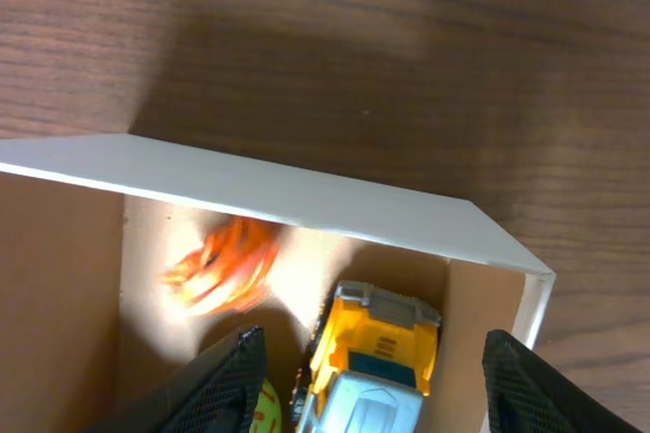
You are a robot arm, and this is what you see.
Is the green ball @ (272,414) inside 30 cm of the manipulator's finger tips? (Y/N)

Y

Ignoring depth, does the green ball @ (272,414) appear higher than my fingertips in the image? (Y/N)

N

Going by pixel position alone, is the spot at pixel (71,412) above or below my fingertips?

below

